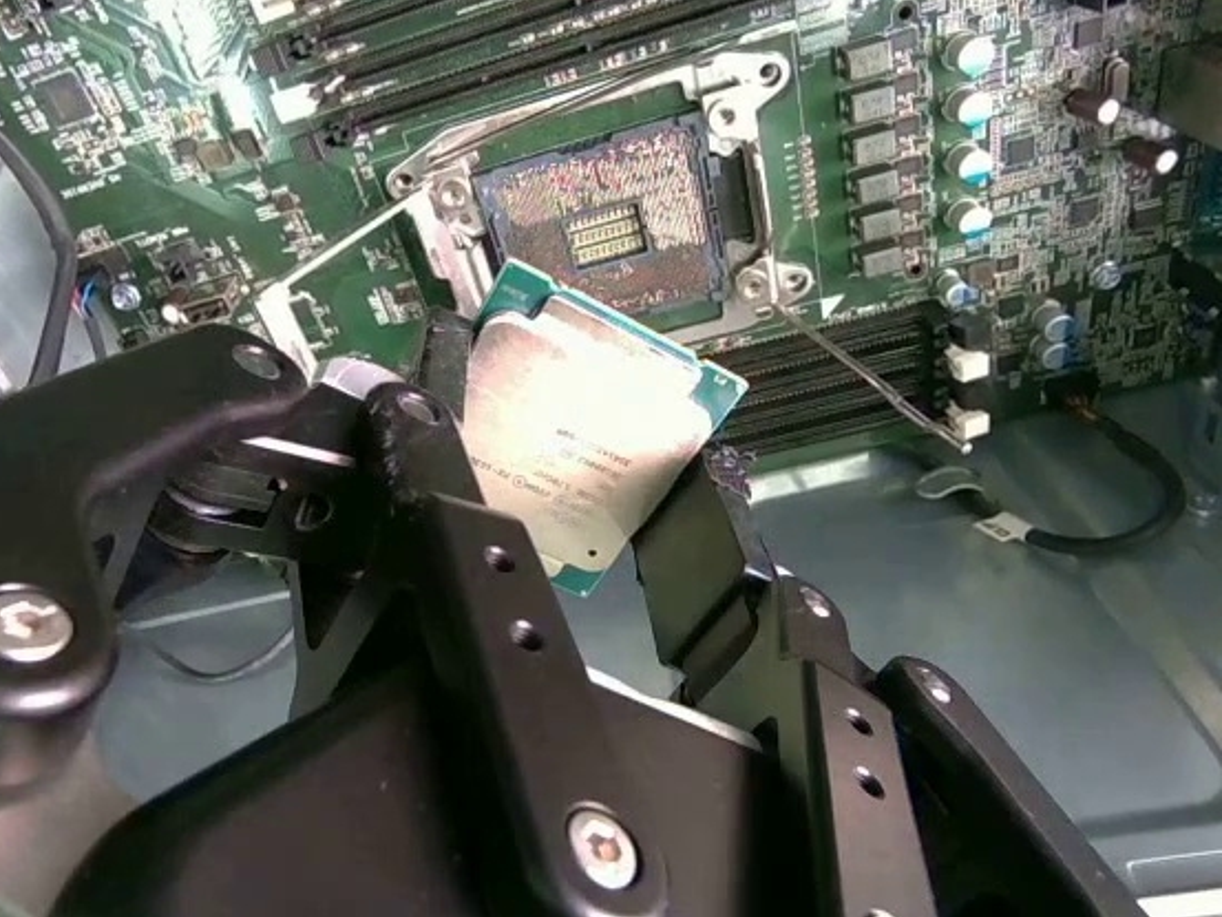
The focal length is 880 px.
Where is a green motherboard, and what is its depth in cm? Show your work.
Position in the image: (301, 144)
Endpoints: (65, 198), (1192, 198)
Apparent span = 1192 - 65 = 1127 px
Real span ~ 29.6 cm
Distance = focal length * real span / apparent span = 880 * 29.6 / 1127 = 23.1 cm
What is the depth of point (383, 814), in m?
0.065
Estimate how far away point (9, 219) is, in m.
0.249
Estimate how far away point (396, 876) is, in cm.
6.1
